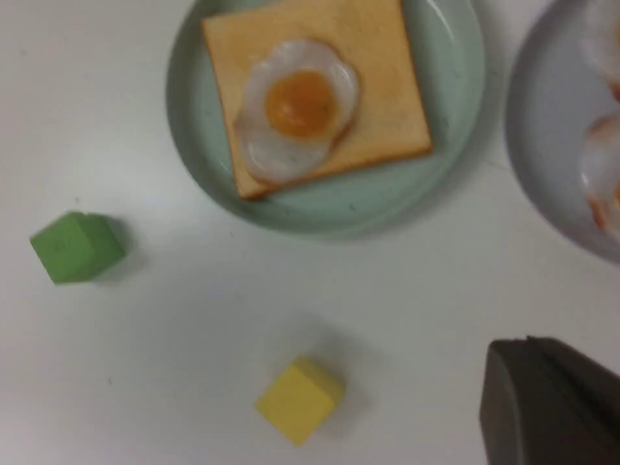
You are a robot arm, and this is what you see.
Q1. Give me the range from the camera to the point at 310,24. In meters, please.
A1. The point at 310,24 sits about 0.342 meters away.

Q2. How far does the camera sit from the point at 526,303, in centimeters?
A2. Looks like 34.0 centimeters.

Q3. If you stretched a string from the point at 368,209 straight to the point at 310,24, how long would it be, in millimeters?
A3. 113 millimeters or so.

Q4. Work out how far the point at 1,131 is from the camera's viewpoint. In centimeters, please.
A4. 40.6 centimeters.

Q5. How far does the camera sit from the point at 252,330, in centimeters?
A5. The depth is 36.9 centimeters.

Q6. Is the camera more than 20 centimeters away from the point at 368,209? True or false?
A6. true

